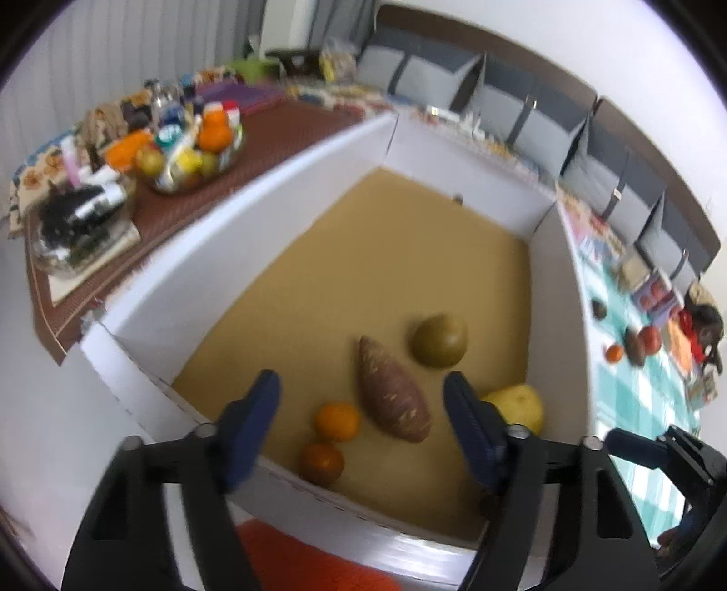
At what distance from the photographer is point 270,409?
0.313 feet

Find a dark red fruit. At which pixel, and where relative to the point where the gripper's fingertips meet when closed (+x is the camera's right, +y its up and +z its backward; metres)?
[321,463], offset (-0.024, -0.070, -0.028)

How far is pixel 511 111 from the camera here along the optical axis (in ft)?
2.994

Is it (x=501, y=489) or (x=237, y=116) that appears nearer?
(x=501, y=489)

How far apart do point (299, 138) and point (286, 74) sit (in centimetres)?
86.5

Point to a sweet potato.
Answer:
(393, 391)

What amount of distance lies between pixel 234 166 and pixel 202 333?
442 millimetres

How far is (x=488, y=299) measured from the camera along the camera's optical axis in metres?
0.314

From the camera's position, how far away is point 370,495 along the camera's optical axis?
172mm

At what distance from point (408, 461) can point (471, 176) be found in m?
0.406

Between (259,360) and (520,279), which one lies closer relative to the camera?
(259,360)

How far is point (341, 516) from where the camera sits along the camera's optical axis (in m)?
0.086

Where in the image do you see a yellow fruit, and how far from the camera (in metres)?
(523, 403), 0.174 metres

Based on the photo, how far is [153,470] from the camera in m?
0.056

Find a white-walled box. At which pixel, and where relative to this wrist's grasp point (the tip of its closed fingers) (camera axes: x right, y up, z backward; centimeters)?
(255, 255), offset (-9.2, 7.5, -10.2)

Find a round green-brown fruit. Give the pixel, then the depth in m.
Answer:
[440, 340], 0.221 m

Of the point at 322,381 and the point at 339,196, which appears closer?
the point at 322,381

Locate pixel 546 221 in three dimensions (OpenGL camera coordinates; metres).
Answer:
(0.296, 0.126, -0.363)

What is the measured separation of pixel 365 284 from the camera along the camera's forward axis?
285 mm

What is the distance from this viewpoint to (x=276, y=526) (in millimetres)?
77

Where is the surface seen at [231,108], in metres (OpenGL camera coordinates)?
(-0.324, 0.485, -0.534)

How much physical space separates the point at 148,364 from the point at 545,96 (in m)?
1.541
